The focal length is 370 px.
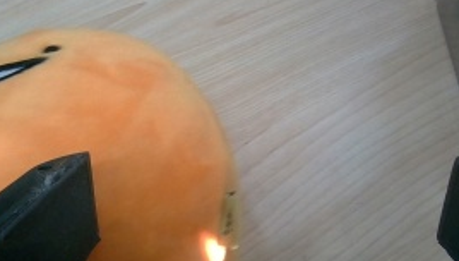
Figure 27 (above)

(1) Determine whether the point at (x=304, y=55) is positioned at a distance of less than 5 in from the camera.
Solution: No
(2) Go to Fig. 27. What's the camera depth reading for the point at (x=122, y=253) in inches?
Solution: Around 3.6 in
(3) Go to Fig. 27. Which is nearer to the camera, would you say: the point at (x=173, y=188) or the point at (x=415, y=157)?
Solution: The point at (x=173, y=188)
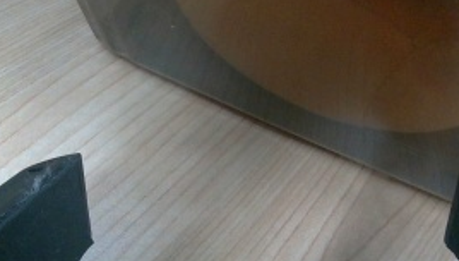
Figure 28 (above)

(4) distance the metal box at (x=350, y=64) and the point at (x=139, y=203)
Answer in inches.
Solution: Around 3.3 in
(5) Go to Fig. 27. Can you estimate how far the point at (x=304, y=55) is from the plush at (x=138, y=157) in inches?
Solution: Around 6.0 in
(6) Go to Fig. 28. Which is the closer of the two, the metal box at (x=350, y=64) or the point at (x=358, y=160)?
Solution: The metal box at (x=350, y=64)
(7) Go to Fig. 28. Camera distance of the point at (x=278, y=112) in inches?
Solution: Around 5.4 in
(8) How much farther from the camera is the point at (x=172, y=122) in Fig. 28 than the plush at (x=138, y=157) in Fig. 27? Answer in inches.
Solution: 1.5 in
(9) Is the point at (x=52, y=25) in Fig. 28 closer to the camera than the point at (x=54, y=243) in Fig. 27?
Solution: No
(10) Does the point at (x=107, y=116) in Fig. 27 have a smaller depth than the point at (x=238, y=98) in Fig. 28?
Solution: Yes
